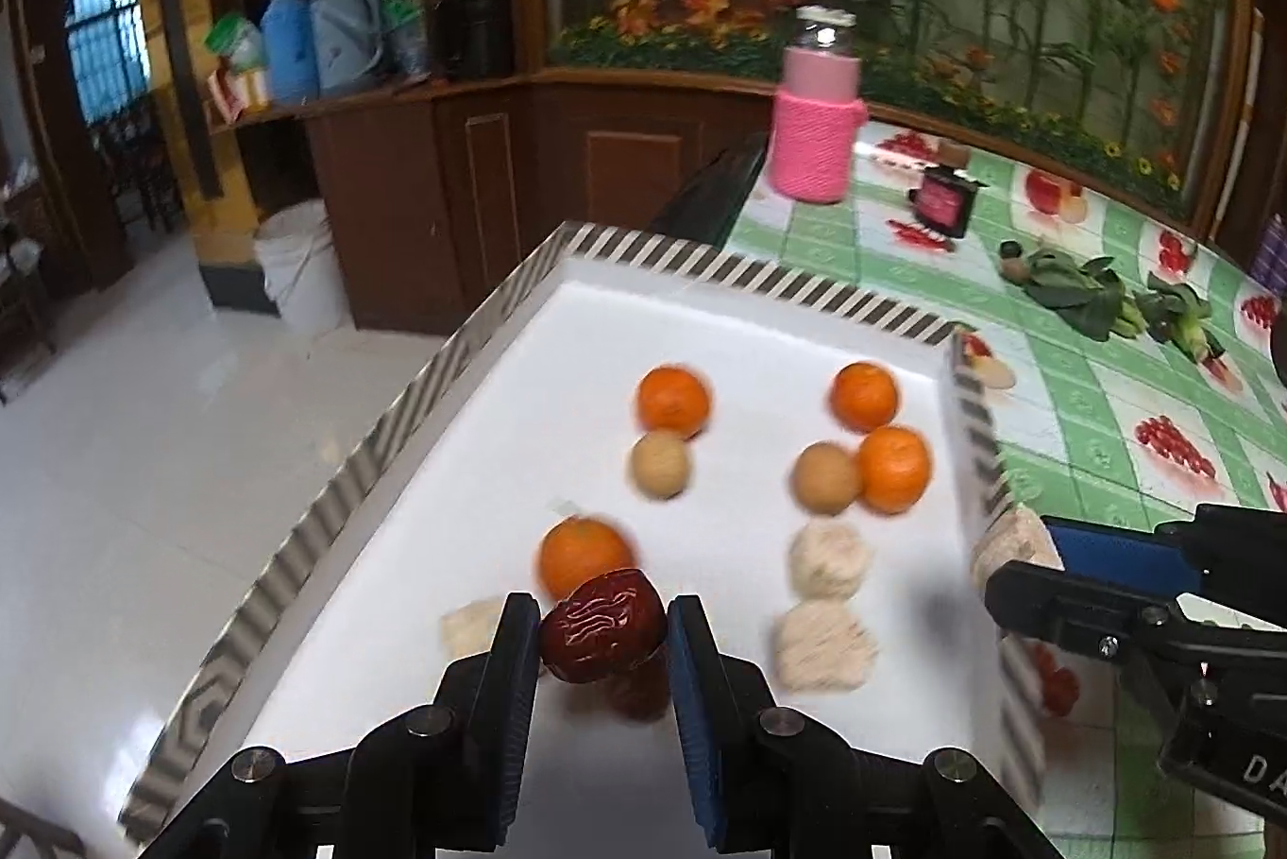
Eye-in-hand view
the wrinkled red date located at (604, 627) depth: 11.3 cm.
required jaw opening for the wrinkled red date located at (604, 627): 2.7 cm.
